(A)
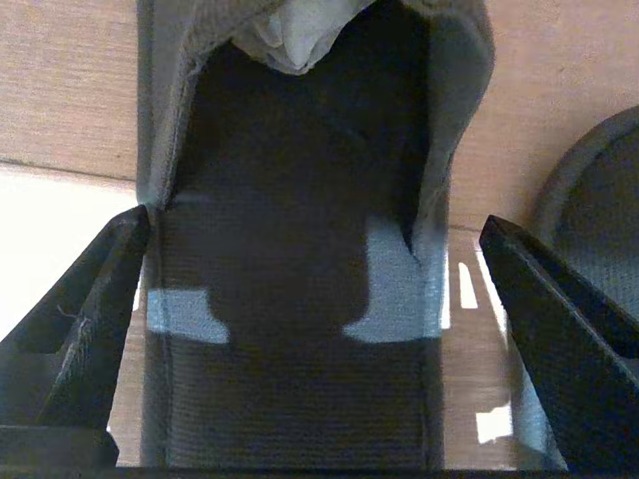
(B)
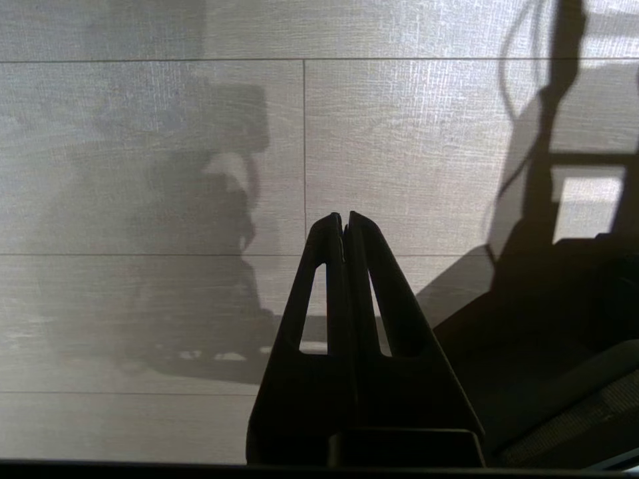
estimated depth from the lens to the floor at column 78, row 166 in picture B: 427 mm.
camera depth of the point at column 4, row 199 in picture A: 132 mm.
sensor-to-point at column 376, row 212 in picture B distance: 447 mm.
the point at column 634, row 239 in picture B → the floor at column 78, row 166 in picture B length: 573 mm.
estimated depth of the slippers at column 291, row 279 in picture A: 102 mm.
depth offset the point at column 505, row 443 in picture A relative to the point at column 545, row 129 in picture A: -24 mm.
